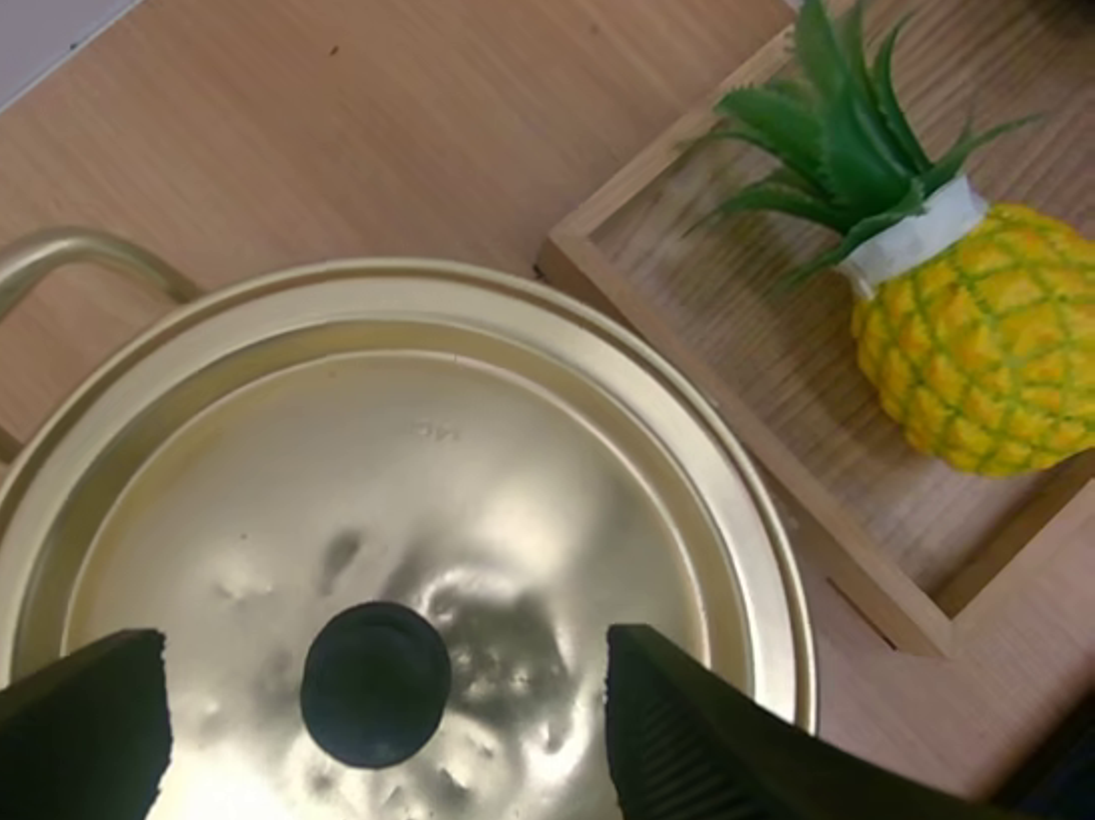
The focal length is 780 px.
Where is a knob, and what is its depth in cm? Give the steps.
Location: (377, 683)
Edge pixels: (376, 603), (376, 769)
Apparent span = 769 - 603 = 166 px
True span ≈ 3.0 cm
Depth = focal length · true span / apparent span = 780 · 3.0 / 166 = 14.1 cm
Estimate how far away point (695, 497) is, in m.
0.163
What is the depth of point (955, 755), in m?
0.231
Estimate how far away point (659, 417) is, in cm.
16.4
